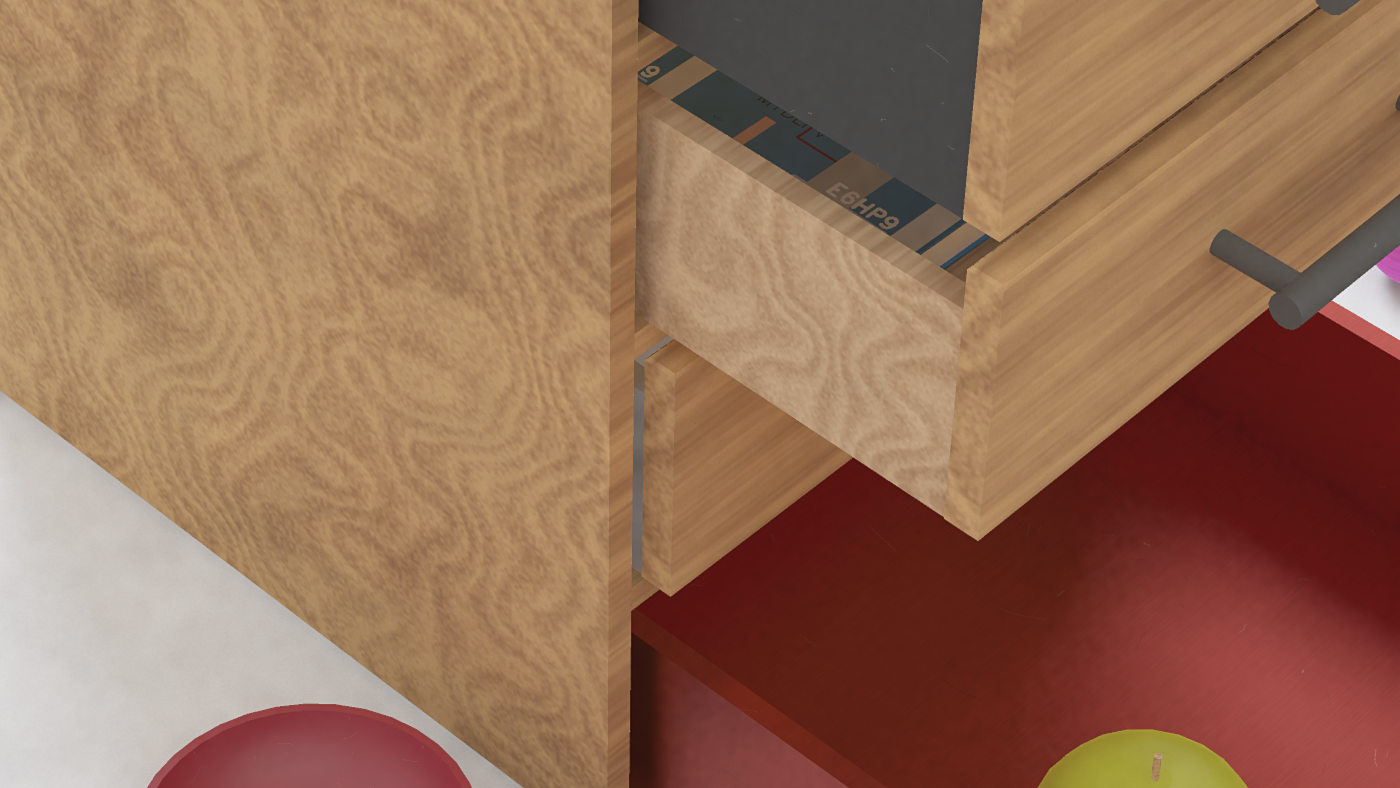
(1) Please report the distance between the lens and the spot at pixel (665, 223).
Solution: 1.05 m.
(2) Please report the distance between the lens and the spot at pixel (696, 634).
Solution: 1.27 m.
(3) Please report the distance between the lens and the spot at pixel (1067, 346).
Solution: 1.00 m.
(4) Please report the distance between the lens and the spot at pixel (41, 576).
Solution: 1.30 m.
